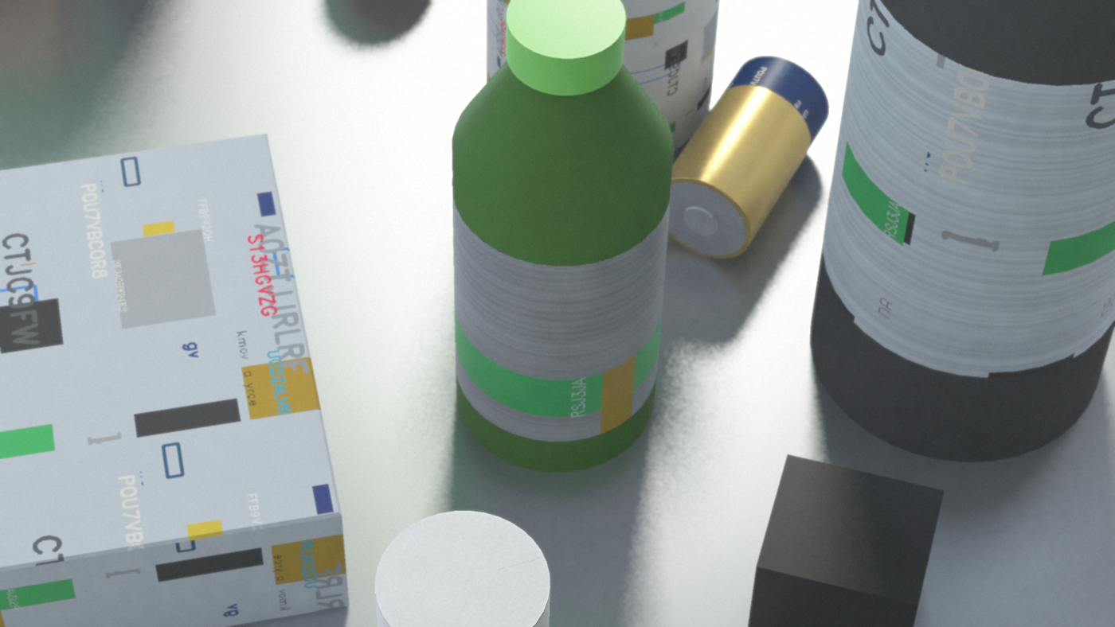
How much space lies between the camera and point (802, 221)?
0.80 meters

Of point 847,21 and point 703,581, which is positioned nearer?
point 703,581

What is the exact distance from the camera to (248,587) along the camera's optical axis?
68.7 cm

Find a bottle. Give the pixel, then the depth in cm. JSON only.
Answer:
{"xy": [559, 242], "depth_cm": 65.8}

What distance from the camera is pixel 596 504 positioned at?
2.390ft

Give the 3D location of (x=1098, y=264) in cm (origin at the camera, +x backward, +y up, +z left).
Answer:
(-68.4, 1.3, -14.6)

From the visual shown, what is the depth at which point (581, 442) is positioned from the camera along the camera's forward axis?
72.6cm

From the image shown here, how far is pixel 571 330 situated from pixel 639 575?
77 mm

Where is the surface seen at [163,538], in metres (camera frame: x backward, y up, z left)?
(-0.664, -0.059, 0.103)

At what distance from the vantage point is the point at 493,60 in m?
0.80

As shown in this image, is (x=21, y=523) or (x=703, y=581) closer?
(x=21, y=523)

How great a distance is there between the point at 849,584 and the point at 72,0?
1.175 feet

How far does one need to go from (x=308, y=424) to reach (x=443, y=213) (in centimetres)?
13.0

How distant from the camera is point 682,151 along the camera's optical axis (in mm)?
819

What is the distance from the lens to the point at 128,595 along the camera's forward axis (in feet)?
2.22

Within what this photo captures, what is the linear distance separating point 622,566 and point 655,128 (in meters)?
0.13

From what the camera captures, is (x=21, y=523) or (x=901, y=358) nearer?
(x=21, y=523)

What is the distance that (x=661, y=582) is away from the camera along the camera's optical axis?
71.2 cm
